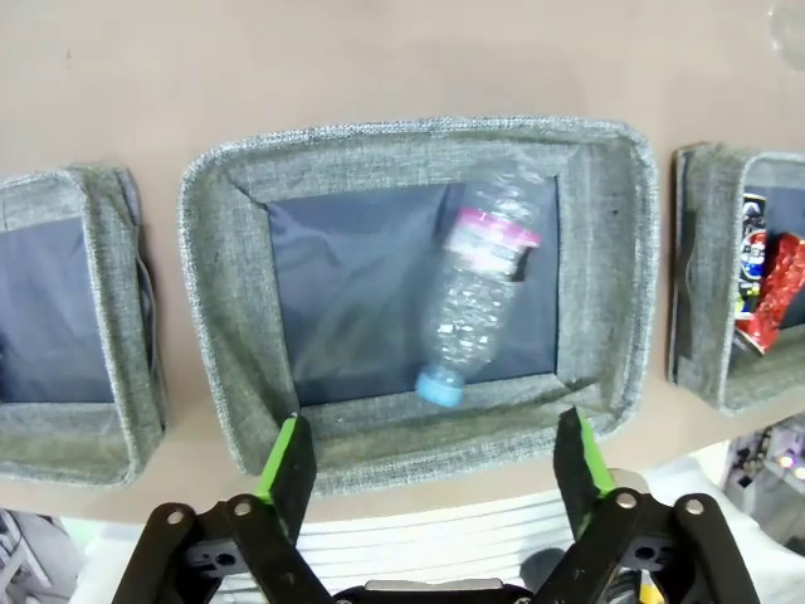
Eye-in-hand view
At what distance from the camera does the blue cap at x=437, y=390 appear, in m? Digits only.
0.34

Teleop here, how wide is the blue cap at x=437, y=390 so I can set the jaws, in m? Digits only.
0.04

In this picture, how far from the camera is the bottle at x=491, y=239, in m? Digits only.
0.30

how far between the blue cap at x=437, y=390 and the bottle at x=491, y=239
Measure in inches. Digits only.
5

